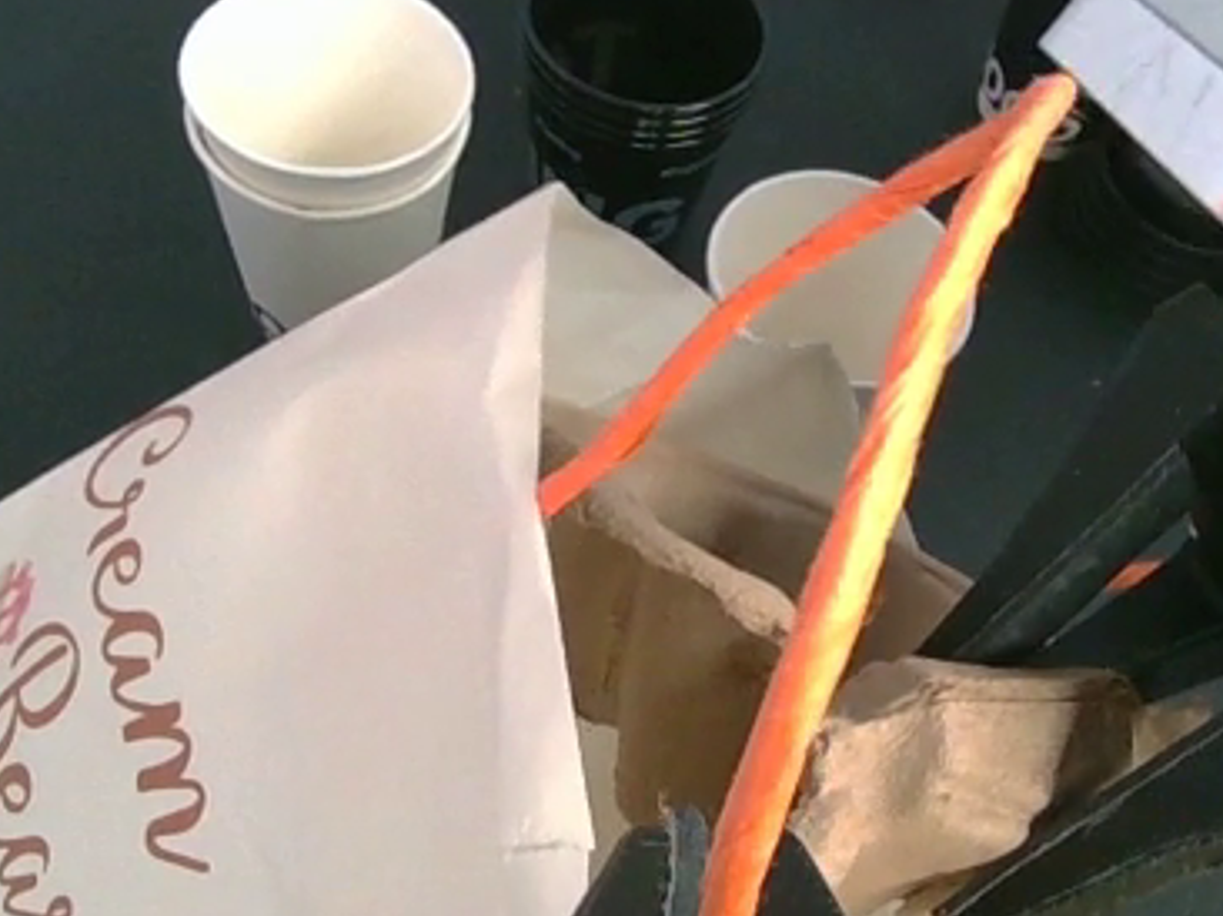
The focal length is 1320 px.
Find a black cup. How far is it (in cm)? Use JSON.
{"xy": [643, 35], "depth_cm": 50.7}
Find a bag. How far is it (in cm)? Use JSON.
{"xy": [108, 870], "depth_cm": 16.8}
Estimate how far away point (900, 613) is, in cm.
20.8
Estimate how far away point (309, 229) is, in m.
0.40
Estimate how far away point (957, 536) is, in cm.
51.1
